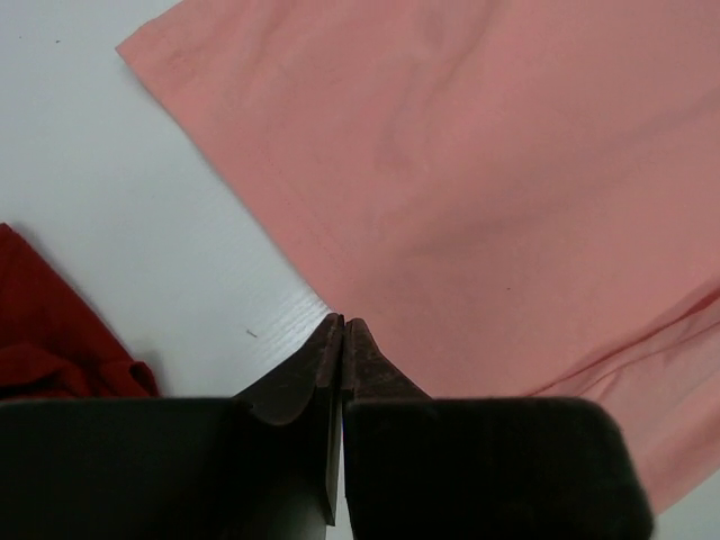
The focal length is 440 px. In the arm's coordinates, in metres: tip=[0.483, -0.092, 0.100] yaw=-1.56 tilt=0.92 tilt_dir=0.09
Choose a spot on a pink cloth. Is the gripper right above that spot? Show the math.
Pink cloth: pixel (486, 177)
Going straight down, the gripper lands at: (369, 311)
Offset right in the picture ≈ 0.062 m
Offset up in the picture ≈ 0.069 m
Picture right, in the arm's axes = (cos(yaw), sin(yaw)) = (cos(-1.56), sin(-1.56)) = (0.011, -1.000)
Picture up, in the arm's axes = (-sin(yaw), cos(yaw)) = (1.000, 0.011)
Move = offset right × picture right + offset up × picture up = 0.062 × (0.011, -1.000) + 0.069 × (1.000, 0.011) = (0.070, -0.061) m
Target = tip + move = (0.483, -0.092) + (0.070, -0.061) = (0.553, -0.153) m
Length of the move = √(0.070² + (-0.061)²) = 0.093 m
Lined up (within 0.02 m)? 0.093 ≥ 0.02, so no
